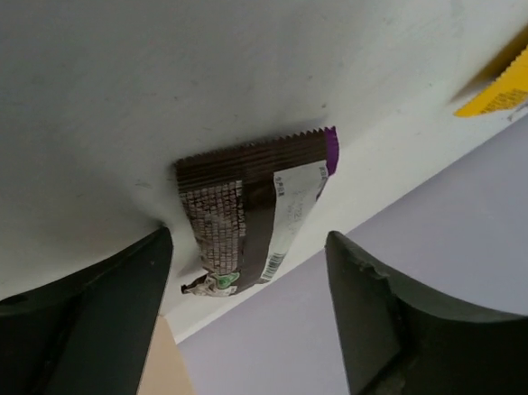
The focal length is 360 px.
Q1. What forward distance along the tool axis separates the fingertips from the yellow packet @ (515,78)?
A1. 3 inches

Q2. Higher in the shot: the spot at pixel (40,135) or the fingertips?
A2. the spot at pixel (40,135)

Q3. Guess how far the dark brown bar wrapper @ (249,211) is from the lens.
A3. 5 inches

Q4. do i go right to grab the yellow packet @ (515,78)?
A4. yes

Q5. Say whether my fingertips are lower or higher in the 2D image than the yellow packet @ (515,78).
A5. lower

